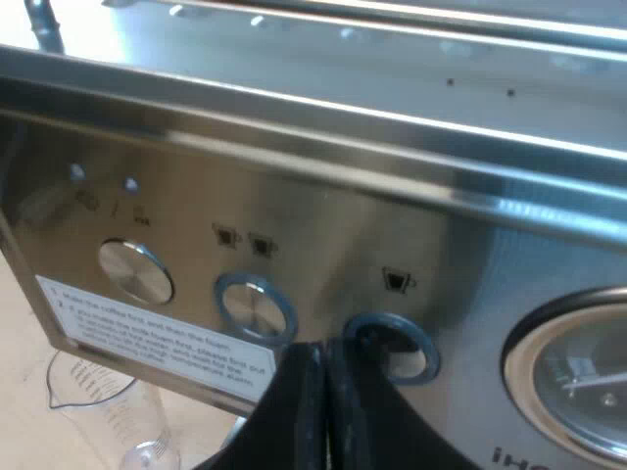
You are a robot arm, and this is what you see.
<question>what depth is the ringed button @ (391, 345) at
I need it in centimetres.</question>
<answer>11.9 centimetres.</answer>
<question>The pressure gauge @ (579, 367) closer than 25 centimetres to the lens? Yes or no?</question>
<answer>Yes.</answer>
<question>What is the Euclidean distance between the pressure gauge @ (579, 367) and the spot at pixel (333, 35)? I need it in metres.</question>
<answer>0.072 metres.</answer>
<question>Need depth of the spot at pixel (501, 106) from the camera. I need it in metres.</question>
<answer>0.089 metres.</answer>
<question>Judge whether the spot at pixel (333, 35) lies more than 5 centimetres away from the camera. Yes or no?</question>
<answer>Yes.</answer>
